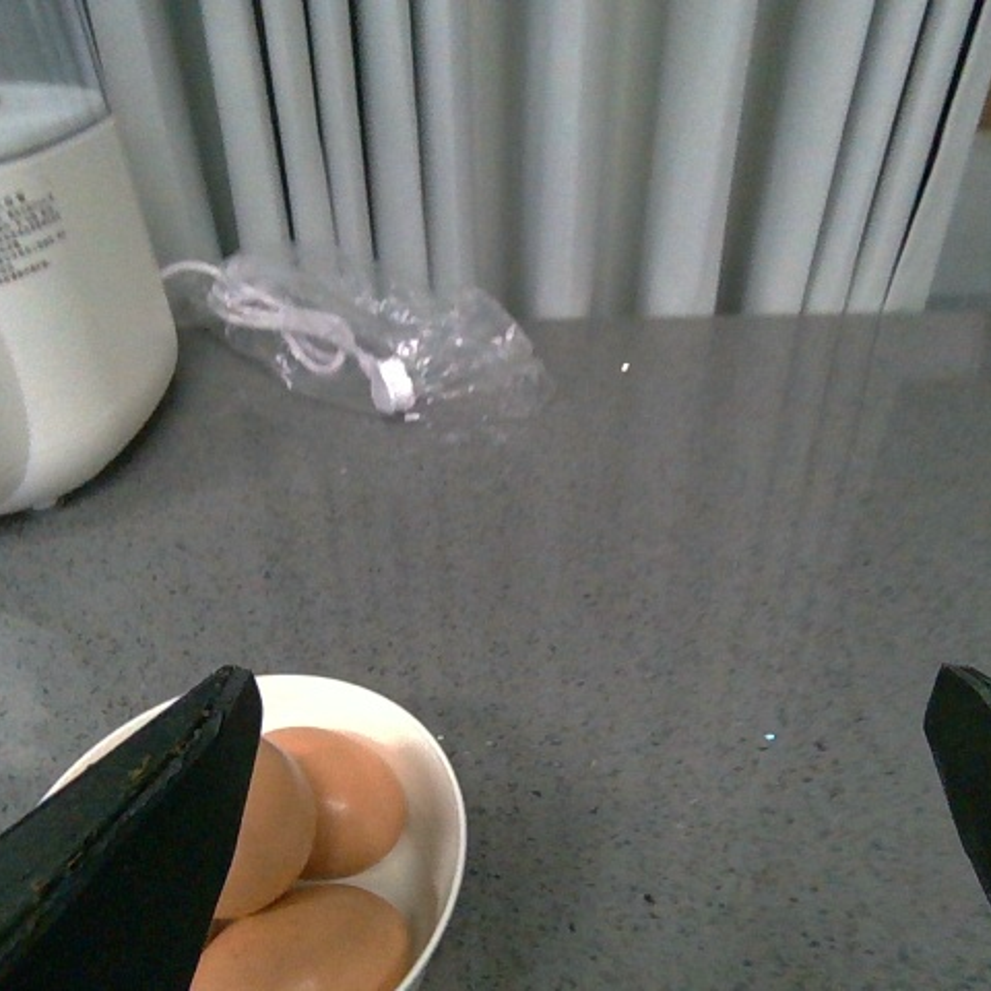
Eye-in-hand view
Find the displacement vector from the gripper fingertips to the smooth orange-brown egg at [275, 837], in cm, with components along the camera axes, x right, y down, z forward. (-6.5, 5.7, 9.6)
